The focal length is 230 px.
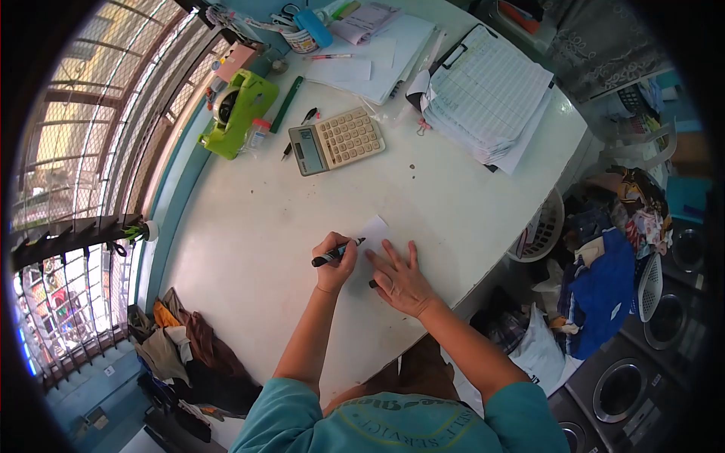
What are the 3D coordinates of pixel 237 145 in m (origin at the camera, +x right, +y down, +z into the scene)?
(-0.288, -0.220, 0.424)

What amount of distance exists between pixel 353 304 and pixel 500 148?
1.463ft

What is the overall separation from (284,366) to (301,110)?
525mm

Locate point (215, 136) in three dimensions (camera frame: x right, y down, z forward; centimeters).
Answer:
(-33.3, -23.8, 39.0)

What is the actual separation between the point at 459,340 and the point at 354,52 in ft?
1.964

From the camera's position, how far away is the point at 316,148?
1.390ft

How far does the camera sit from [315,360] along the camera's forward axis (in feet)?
1.316

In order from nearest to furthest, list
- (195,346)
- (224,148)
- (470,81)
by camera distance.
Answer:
(470,81)
(224,148)
(195,346)

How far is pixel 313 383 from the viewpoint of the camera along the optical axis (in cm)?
39.3

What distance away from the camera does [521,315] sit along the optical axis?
2.533ft

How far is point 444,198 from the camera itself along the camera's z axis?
0.430m

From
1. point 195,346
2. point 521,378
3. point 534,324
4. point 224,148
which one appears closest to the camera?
point 521,378

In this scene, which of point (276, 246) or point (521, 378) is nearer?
point (521, 378)

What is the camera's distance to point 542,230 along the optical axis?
2.728ft

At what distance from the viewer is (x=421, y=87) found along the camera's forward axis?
0.353 metres

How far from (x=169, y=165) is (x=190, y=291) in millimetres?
386

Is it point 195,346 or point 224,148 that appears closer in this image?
point 224,148

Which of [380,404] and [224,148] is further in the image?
[224,148]

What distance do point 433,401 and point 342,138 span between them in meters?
0.494

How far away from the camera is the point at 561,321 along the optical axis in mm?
701

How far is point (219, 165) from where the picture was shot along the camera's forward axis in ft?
1.542

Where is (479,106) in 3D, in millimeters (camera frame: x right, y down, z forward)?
(236, -288, 378)

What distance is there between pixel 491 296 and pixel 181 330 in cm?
128.4
